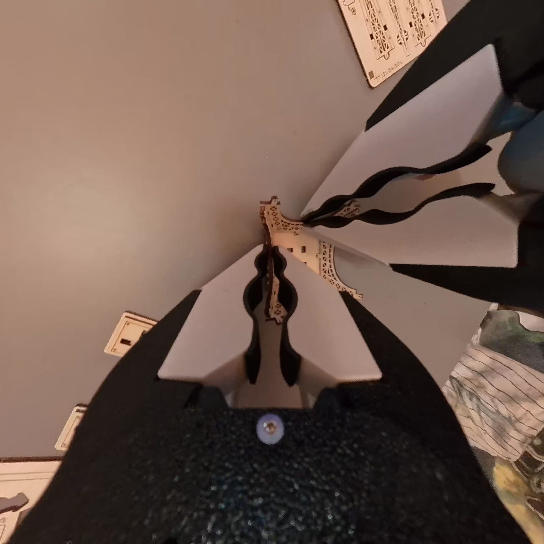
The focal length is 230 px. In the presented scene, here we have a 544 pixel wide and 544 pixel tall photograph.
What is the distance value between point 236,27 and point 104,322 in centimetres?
18.2

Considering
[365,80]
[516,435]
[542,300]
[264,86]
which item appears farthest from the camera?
[516,435]

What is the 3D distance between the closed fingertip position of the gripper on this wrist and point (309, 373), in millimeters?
96

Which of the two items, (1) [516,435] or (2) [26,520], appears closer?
(2) [26,520]

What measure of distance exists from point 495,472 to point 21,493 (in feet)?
1.334

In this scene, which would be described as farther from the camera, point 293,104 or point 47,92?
point 293,104

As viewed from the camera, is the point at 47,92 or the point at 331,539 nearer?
the point at 331,539

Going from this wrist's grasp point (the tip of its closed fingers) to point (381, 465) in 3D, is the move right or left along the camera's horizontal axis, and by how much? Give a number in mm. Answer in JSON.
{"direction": "right", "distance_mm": 21}

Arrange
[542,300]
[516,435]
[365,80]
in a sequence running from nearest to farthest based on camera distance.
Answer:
[542,300]
[365,80]
[516,435]

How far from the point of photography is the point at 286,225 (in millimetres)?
151

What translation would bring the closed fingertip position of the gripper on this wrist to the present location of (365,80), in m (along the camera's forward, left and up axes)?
(0.011, -0.067, 0.123)

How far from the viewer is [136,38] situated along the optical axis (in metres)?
0.114

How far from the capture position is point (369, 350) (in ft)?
0.236

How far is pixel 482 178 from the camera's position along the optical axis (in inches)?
9.00

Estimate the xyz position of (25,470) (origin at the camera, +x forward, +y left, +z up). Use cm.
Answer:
(12.3, 13.3, -10.7)

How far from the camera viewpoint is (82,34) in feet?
0.349

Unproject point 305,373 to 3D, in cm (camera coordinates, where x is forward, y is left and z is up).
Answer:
(6.9, -1.0, -3.1)

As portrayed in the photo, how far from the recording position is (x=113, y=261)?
0.125m

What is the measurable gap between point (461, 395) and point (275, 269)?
0.317 m

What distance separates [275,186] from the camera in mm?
153

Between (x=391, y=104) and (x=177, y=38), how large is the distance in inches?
4.62

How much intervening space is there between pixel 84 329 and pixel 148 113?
0.399 feet

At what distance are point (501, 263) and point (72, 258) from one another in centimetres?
18.3

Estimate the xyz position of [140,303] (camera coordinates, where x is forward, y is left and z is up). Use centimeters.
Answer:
(13.4, 7.7, -1.9)

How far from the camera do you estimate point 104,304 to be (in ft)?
0.417

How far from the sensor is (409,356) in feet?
0.230

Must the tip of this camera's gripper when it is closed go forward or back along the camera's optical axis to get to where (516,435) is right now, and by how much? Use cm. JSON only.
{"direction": "forward", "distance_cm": 9.3}
